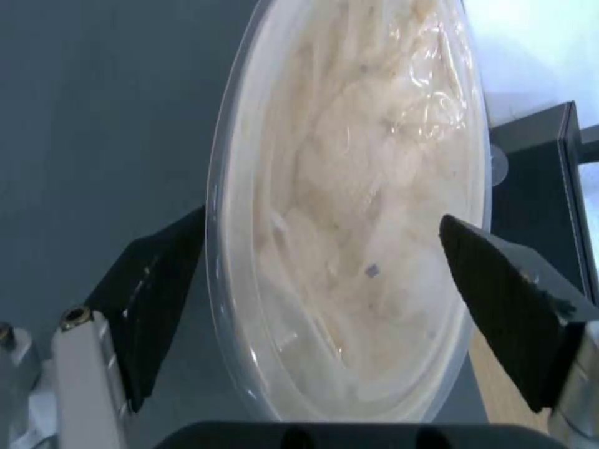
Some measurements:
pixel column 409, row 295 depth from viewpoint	15 centimeters
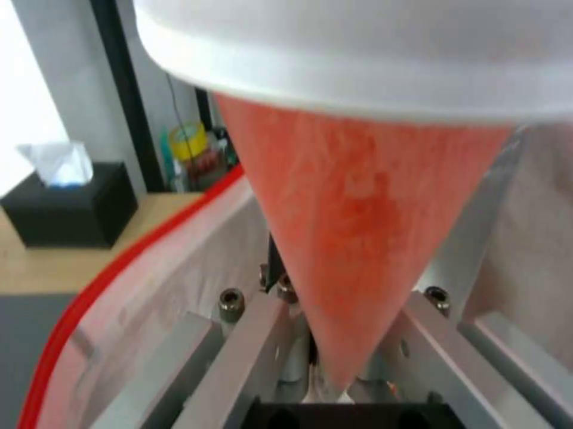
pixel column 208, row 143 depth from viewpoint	98 centimeters
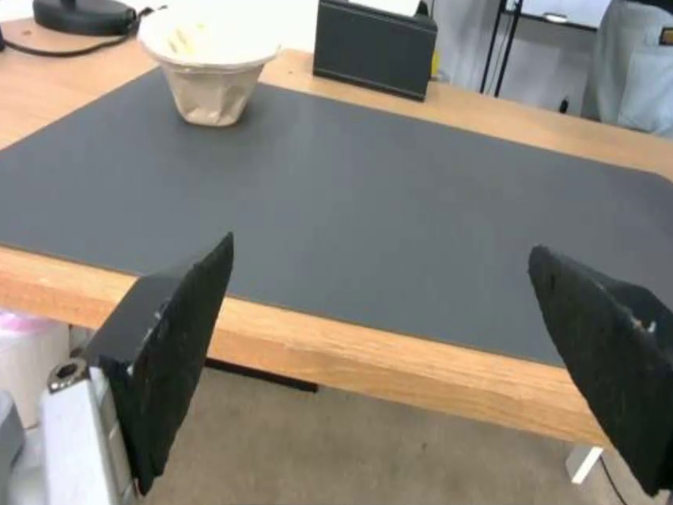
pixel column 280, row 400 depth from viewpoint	126 centimeters
